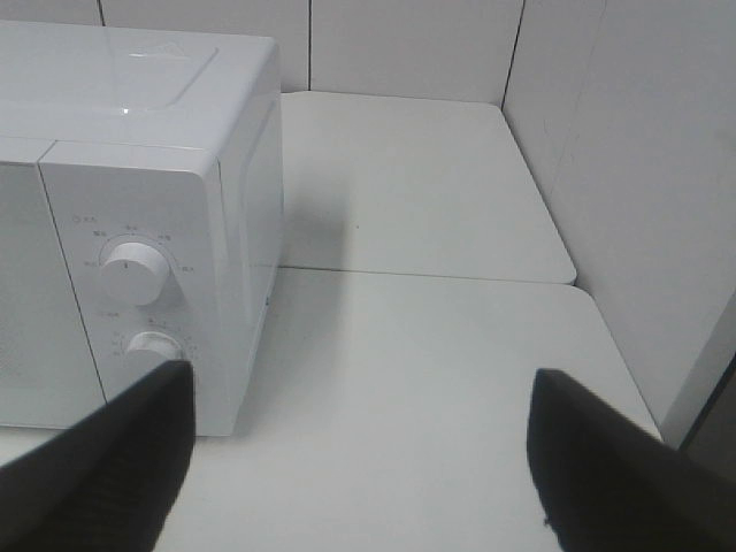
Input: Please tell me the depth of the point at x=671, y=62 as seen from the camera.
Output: Approximately 52.3 cm.
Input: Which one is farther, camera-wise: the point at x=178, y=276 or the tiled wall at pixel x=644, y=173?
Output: Looks like the tiled wall at pixel x=644, y=173.
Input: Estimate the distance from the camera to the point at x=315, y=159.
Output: Somewhere near 87.5 cm.
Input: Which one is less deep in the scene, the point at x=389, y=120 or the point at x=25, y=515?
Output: The point at x=25, y=515 is closer to the camera.
